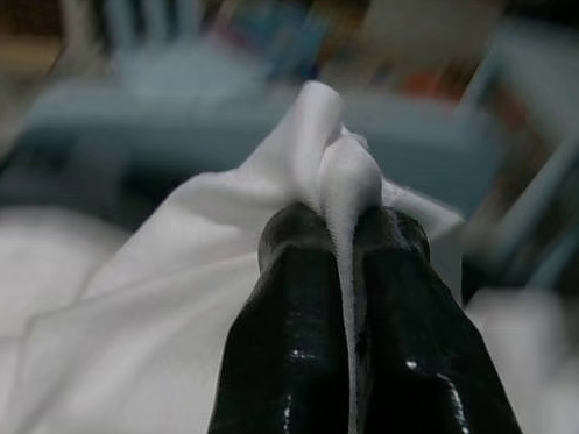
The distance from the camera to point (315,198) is 8.7 cm.
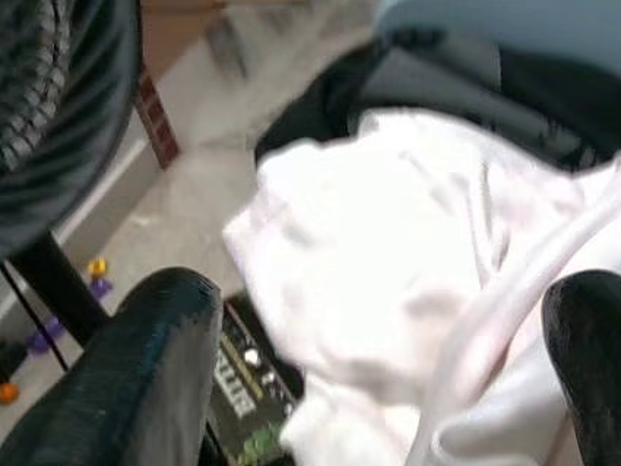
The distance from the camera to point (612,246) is 20.3 cm.
